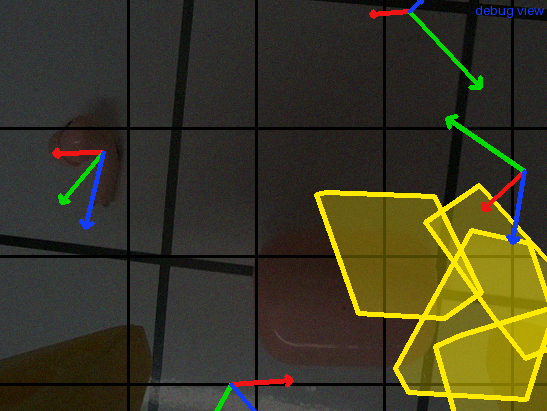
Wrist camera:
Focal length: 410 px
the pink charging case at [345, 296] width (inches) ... 2
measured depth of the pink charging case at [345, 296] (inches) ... 5
